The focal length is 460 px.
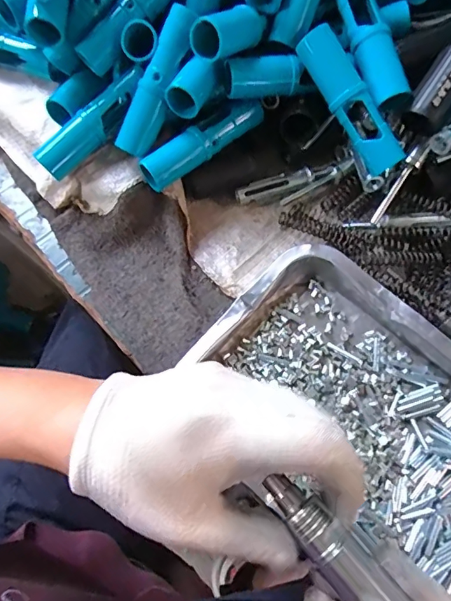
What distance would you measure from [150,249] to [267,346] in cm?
14.4

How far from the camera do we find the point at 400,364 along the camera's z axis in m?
0.365

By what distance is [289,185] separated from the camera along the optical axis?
43.2 cm

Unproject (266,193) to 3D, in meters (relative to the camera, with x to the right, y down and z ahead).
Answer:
(0.038, -0.101, 0.433)

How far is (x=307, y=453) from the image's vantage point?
18.7cm

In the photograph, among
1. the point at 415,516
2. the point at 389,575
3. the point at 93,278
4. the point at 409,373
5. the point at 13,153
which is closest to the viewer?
the point at 389,575

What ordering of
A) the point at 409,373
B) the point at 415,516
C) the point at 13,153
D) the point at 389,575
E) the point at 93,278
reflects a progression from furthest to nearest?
the point at 13,153 > the point at 93,278 > the point at 409,373 > the point at 415,516 > the point at 389,575

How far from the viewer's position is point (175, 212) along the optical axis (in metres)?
0.418

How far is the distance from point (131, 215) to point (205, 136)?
0.315ft

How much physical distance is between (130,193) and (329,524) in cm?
31.3

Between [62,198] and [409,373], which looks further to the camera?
[62,198]

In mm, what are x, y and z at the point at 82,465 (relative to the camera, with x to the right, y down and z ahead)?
(-65, 75, 204)

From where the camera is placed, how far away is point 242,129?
41.3 centimetres

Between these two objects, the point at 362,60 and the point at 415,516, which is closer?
the point at 415,516

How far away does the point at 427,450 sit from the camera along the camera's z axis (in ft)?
1.127

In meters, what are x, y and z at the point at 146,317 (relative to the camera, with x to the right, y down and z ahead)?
(-0.069, 0.015, 0.399)

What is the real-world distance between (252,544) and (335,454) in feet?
0.200

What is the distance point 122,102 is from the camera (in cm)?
40.6

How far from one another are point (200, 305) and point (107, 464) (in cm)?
21.4

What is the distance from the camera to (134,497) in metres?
0.199

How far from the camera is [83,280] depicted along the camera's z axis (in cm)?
41.2

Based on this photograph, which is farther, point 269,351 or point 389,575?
point 269,351
